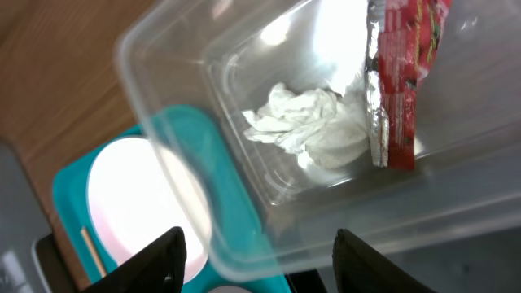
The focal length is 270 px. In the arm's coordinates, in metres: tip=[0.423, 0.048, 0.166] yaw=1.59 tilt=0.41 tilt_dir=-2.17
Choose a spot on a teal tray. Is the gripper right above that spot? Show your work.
Teal tray: pixel (189, 123)
Going straight down, the gripper lands at: (314, 156)
Gap right in the image ≈ -0.104 m
Gap up in the image ≈ 0.027 m
Image right, in the arm's axes = (cos(yaw), sin(yaw)) = (cos(1.59), sin(1.59)) = (-0.019, 1.000)
Image up, in the arm's axes = (-sin(yaw), cos(yaw)) = (-1.000, -0.019)
Move = gap right × image right + gap up × image up = -0.104 × (-0.019, 1.000) + 0.027 × (-1.000, -0.019) = (-0.025, -0.105) m
Goal = tip + move = (0.423, 0.048) + (-0.025, -0.105) = (0.398, -0.057) m
Distance to move = √((-0.025)² + (-0.105)²) = 0.108 m
Lined up (within 0.02 m)? 0.108 ≥ 0.02, so no
